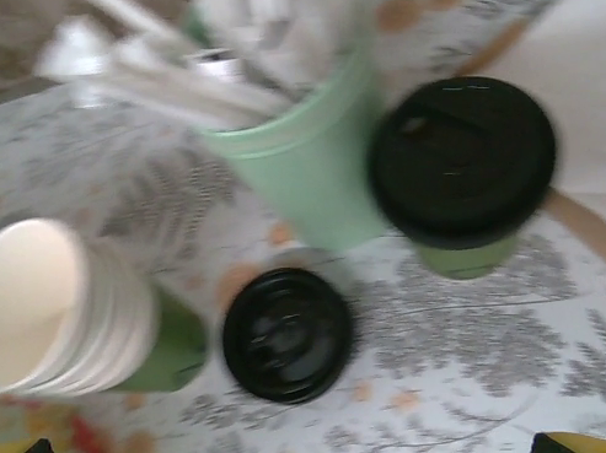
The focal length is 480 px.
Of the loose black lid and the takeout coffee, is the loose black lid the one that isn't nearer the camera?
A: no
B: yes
B
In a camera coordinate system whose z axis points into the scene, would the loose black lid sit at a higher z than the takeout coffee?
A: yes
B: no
A
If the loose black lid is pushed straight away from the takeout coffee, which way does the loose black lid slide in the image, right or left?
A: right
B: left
B
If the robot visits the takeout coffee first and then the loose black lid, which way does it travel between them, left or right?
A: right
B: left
B
